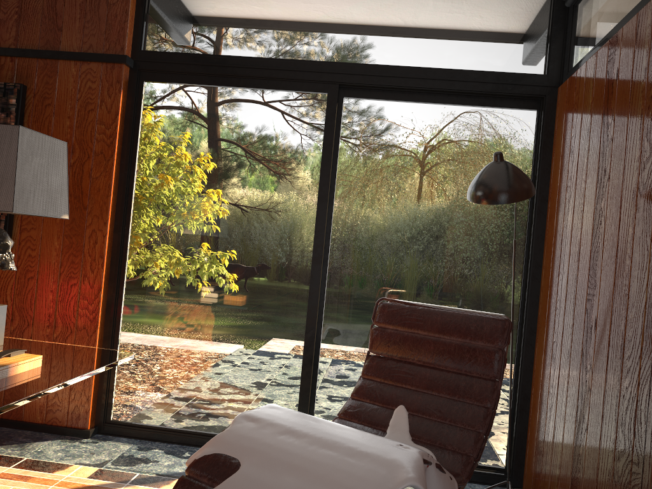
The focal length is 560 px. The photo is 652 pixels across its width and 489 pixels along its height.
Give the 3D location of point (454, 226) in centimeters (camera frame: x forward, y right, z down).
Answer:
(286, 65, -9)

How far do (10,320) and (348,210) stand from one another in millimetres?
1855

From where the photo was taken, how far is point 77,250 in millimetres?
2920

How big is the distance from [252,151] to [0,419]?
190cm

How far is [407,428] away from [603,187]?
44.9 inches

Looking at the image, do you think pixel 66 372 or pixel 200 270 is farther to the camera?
pixel 200 270

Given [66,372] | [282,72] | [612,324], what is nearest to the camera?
[66,372]

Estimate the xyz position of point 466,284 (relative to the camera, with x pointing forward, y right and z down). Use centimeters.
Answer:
(285, 71, 20)

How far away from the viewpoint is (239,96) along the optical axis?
2938mm

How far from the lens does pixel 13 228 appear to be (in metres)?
2.96

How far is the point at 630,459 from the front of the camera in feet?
5.48

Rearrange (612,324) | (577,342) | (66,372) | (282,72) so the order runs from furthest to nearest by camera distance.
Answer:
(282,72), (577,342), (612,324), (66,372)

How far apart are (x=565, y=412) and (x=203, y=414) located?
1735 mm

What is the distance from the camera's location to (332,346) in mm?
2908

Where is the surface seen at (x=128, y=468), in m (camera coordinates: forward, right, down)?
(2.55, -0.89, 1.02)

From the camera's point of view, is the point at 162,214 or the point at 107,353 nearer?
the point at 107,353

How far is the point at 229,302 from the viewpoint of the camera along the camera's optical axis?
115 inches

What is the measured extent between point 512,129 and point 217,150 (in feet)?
4.96

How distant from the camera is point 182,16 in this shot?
2976 mm

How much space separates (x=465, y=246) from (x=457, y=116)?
66cm

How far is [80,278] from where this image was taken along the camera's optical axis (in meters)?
2.92

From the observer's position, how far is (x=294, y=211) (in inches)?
114

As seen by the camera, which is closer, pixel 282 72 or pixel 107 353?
pixel 107 353
